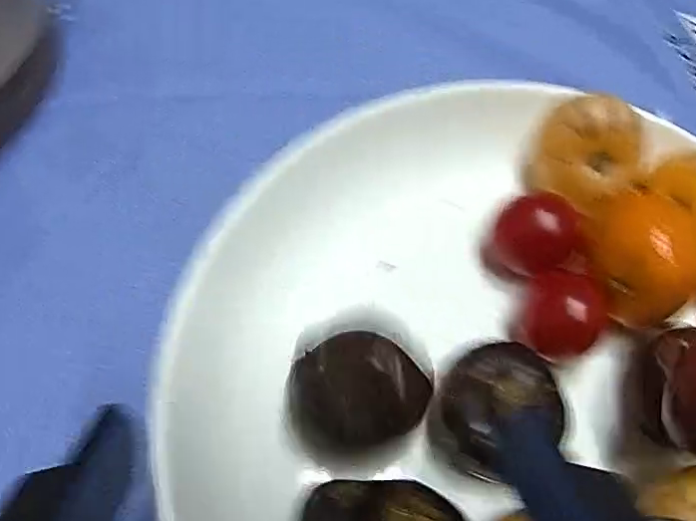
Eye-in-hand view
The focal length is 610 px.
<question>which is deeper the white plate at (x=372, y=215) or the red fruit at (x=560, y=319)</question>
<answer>the white plate</answer>
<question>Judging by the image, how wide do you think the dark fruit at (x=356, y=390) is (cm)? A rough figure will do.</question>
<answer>4 cm</answer>
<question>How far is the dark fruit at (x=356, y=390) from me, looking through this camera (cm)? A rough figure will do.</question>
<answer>16 cm</answer>
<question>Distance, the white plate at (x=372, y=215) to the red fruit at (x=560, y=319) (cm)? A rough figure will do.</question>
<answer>8 cm</answer>
